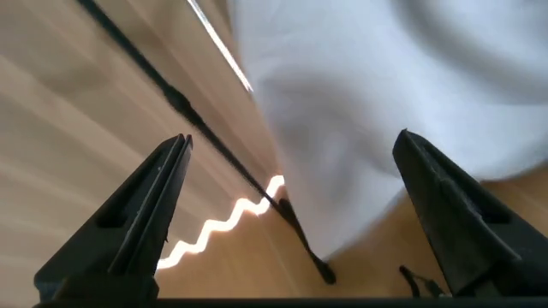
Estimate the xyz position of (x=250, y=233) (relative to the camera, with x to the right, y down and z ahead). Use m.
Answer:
(-0.084, 0.370, 1.309)

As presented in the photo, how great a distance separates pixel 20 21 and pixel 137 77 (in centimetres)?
23.8

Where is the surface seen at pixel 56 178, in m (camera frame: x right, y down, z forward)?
(-0.626, 0.071, 0.826)

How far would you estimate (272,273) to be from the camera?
1182 mm

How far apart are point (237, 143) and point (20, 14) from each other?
2.283 feet

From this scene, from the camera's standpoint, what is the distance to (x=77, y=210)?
0.94m

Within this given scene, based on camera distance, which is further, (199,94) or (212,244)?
(212,244)

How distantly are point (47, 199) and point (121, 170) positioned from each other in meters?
0.22

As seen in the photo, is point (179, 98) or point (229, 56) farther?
point (229, 56)

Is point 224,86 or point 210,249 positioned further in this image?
point 210,249

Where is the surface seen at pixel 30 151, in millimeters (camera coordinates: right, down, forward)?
(-641, -7, 755)

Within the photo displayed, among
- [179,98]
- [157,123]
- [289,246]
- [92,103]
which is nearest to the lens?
[179,98]

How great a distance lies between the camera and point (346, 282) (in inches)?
40.36

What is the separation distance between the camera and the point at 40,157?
776mm

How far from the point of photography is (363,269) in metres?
1.02

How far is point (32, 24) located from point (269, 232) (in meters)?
1.05

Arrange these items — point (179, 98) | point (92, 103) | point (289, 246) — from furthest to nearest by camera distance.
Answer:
1. point (289, 246)
2. point (92, 103)
3. point (179, 98)

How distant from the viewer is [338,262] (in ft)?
3.51

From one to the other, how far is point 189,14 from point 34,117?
49.1cm

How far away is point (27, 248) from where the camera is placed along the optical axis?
1000 millimetres

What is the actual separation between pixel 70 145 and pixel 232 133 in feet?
1.67

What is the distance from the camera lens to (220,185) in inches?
47.94

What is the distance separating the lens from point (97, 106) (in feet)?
2.43
